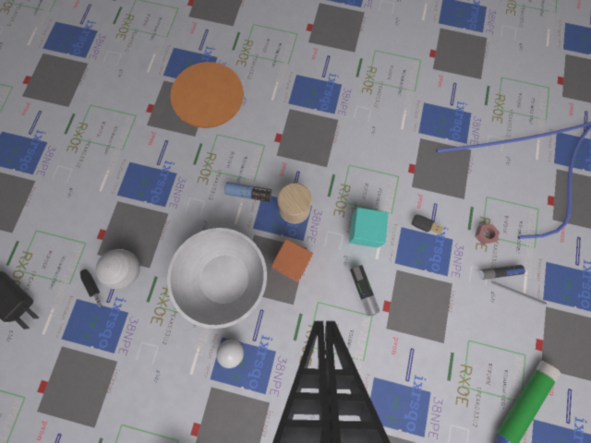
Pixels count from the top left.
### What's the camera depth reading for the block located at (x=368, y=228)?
About 34.4 centimetres from the camera.

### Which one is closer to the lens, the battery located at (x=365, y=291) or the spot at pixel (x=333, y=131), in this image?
That's the battery located at (x=365, y=291).

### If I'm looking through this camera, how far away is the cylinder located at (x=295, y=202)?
34.3 centimetres or so.

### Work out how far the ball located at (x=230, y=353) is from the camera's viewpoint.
About 32.2 centimetres.

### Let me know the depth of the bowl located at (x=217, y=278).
The depth is 36.0 centimetres.

